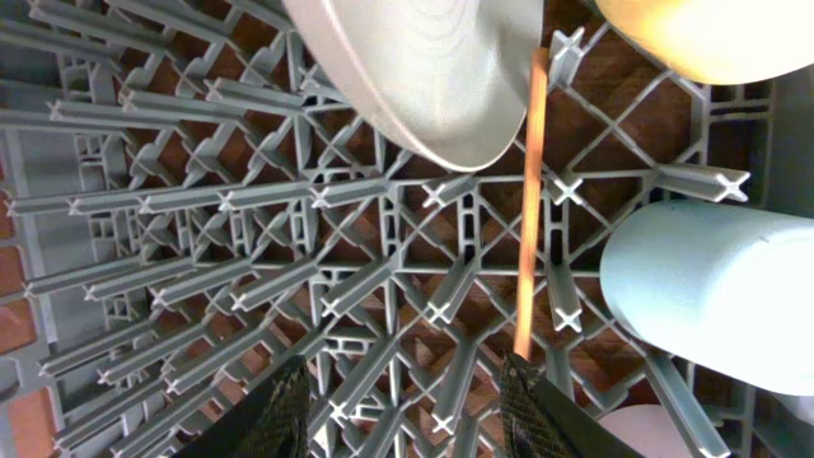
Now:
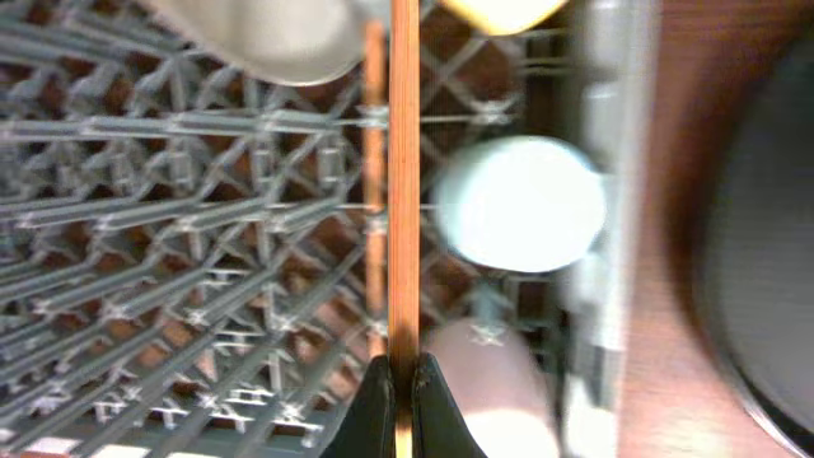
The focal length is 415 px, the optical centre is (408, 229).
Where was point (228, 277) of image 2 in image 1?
[345, 344]
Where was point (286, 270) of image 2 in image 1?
[409, 336]
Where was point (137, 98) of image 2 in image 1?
[257, 157]
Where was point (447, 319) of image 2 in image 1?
[606, 404]
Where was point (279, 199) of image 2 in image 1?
[404, 262]
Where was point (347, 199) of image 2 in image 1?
[483, 263]
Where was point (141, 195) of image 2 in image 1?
[255, 256]
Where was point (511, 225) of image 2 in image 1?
[779, 336]
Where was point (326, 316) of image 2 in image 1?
hidden
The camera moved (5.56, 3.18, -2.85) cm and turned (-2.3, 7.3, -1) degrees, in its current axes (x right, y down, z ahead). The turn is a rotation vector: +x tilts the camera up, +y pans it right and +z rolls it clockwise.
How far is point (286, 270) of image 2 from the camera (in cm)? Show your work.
Same point in image 1: (409, 336)
Lens distortion: small
With the camera's turn undone = (409, 336) rotated by (2.3, -7.3, 1) degrees = (354, 319)
Parallax in x = 354 − 286 = 68 px
Pixels from centre = 354 − 408 = -54 px
Depth = (focal length × move right − pixels from centre × move ahead) / parallax = (415 × 5.56 − (-54) × (-2.85)) / 68 = (2307.4 − 153.9) / 68 = 2153.5 / 68 = 31.7 cm
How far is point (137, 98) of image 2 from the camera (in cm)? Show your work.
Same point in image 1: (257, 157)
Lens distortion: small
With the camera's turn undone = (257, 157) rotated by (2.3, -7.3, 1) degrees = (194, 132)
Parallax in x = 194 − 137 = 57 px
Pixels from centre = 194 − 408 = -214 px
Depth = (focal length × move right − pixels from centre × move ahead) / parallax = (415 × 5.56 − (-214) × (-2.85)) / 57 = (2307.4 − 609.9) / 57 = 1697.5 / 57 = 29.8 cm
